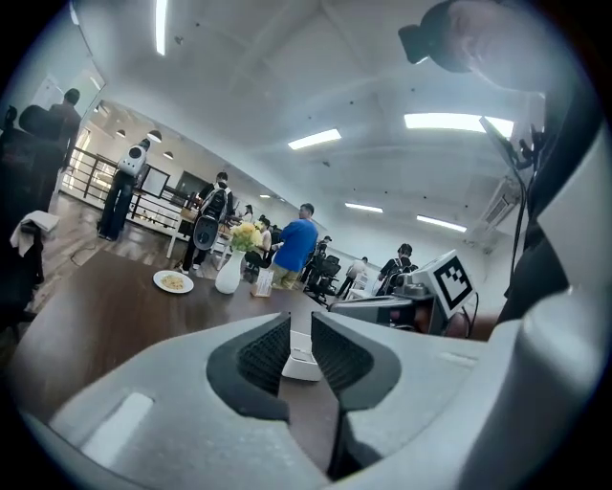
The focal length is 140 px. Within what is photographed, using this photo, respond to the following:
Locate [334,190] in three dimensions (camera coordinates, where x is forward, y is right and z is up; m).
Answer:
(4.749, 1.091, 1.799)

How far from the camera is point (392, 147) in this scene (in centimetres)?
218.6

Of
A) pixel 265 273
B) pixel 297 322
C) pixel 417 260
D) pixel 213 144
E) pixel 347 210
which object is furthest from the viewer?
pixel 347 210

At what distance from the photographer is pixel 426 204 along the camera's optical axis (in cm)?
299.0

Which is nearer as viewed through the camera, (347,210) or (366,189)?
(366,189)

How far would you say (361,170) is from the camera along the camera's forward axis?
10.537ft

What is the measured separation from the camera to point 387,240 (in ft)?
13.352

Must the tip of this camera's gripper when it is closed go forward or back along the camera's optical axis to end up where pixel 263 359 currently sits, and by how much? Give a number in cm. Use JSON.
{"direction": "back", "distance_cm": 3.7}

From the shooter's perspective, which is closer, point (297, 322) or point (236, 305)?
point (236, 305)

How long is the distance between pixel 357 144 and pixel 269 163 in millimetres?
2186

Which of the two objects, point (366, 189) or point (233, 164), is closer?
point (233, 164)

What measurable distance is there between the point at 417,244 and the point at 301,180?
3975mm

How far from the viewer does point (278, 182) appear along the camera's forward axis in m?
3.793

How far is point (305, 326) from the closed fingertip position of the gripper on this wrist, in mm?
591

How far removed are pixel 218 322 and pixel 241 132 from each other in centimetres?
382.7

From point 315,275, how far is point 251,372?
3029 mm

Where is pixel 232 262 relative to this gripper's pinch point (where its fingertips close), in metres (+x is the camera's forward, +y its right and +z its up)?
(0.475, -0.307, -0.031)

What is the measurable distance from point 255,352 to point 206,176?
179.34 inches

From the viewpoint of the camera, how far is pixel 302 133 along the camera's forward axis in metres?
2.825

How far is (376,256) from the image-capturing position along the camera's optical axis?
414.5 centimetres

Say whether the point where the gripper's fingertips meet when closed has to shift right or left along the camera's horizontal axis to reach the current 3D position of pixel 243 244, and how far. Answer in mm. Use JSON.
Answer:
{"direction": "left", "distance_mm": 257}

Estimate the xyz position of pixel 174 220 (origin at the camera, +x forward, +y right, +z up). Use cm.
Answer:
(275.6, -303.1, 53.6)

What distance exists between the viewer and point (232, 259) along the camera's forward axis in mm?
585

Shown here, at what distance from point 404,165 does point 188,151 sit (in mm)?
5026

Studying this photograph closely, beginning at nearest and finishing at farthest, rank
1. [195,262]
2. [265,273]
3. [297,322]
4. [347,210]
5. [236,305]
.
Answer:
[236,305]
[297,322]
[265,273]
[195,262]
[347,210]

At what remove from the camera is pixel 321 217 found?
5251 millimetres

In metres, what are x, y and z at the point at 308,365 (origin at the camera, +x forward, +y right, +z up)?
(0.302, 0.015, -0.309)
